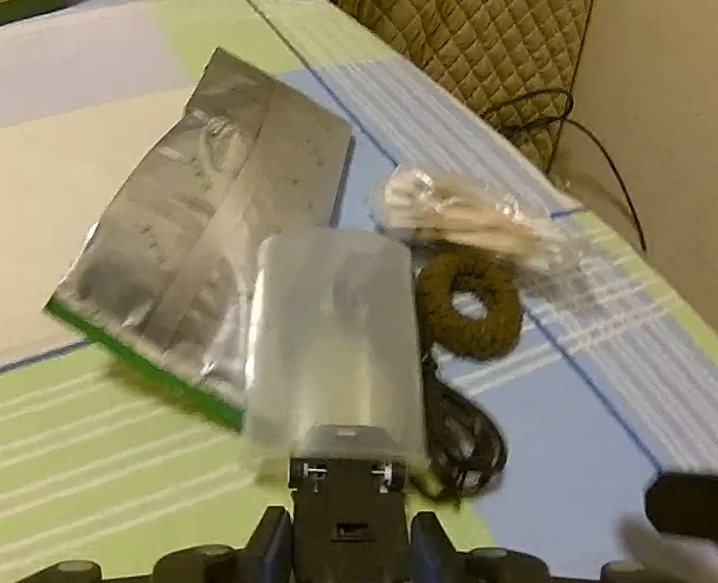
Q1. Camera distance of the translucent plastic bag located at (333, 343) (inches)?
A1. 7.4

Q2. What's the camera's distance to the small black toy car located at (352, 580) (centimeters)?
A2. 13.6

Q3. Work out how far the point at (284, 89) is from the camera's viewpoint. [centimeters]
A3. 27.8

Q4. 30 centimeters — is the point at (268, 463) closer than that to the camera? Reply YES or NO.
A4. YES

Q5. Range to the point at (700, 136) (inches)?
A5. 27.5

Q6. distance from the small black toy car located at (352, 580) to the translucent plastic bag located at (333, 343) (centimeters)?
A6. 7.3

